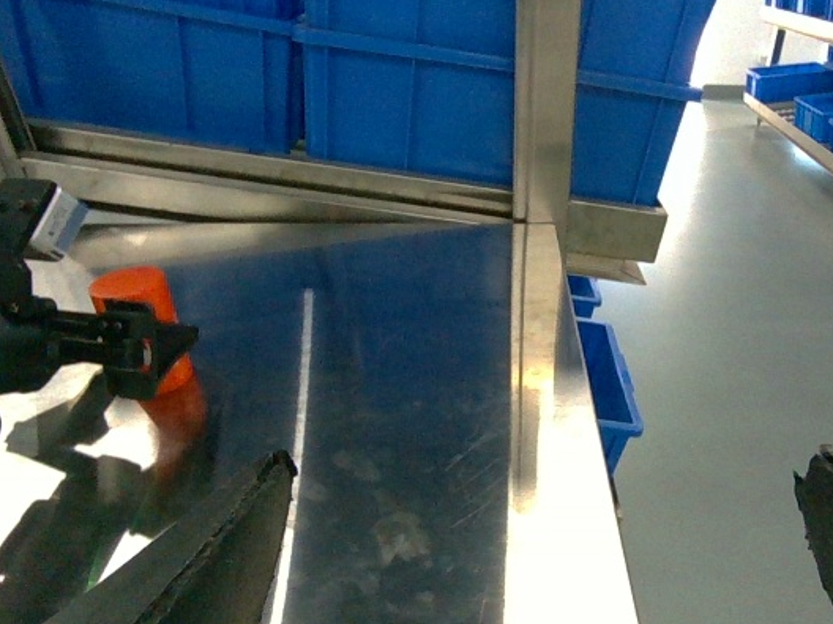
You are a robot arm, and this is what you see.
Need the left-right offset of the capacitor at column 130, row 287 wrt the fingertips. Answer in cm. left by 25.1cm
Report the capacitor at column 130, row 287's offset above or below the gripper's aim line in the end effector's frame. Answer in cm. down by 11.9cm
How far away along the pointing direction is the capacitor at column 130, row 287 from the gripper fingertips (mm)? approximately 301mm
